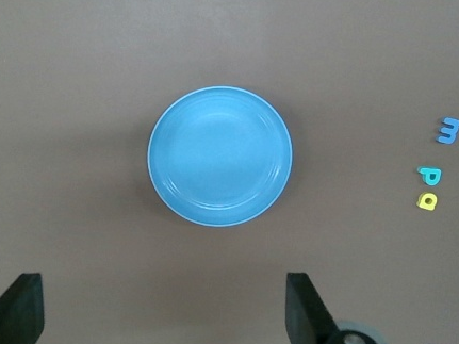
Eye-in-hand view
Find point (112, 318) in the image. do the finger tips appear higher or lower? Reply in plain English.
In the image, the finger tips appear higher than point (112, 318).
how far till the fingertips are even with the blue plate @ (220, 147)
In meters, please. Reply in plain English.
Roughly 0.416 metres.
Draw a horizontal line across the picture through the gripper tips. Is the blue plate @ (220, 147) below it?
No.
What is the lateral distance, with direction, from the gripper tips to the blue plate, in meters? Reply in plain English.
Looks like 0.050 metres to the right.
